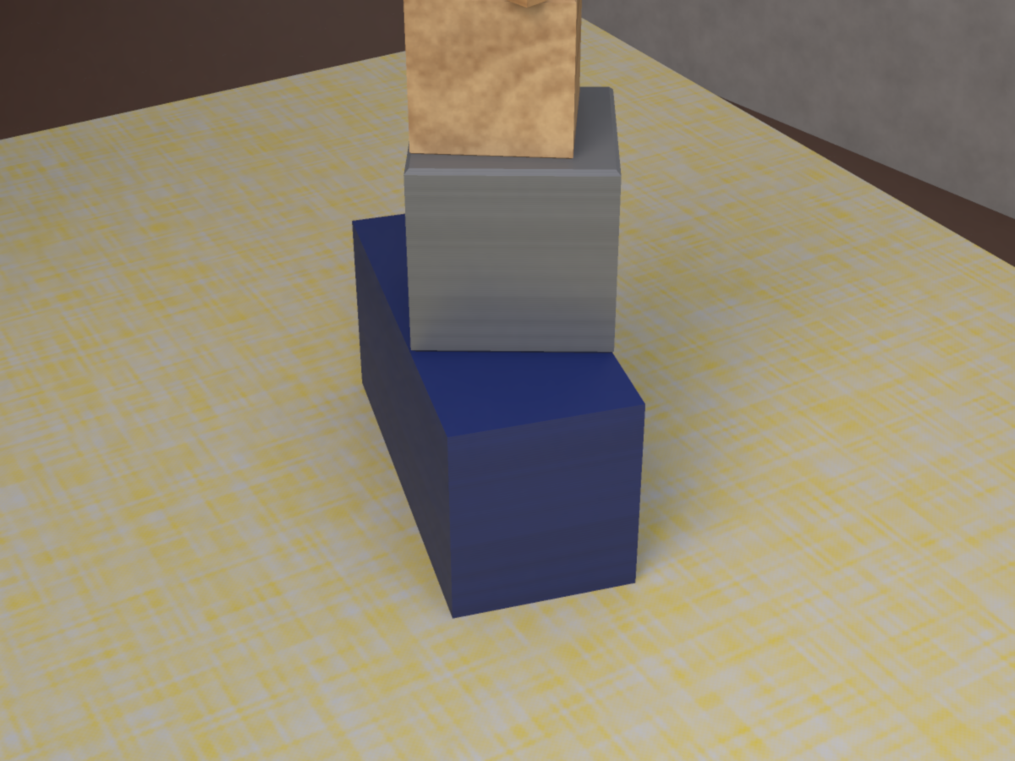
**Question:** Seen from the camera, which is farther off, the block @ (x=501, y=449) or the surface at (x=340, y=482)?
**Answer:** surface at (x=340, y=482)

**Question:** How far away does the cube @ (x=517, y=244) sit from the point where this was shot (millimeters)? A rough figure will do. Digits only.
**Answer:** 362

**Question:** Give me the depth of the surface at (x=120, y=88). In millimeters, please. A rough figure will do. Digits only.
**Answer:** 2854

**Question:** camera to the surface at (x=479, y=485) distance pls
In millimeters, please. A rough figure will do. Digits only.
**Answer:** 361

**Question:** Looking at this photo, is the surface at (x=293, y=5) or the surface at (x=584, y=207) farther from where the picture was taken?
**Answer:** surface at (x=293, y=5)

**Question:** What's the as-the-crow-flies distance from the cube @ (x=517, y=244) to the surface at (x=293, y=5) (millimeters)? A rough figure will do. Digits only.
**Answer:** 2958

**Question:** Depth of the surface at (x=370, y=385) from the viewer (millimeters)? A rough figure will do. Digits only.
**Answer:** 449

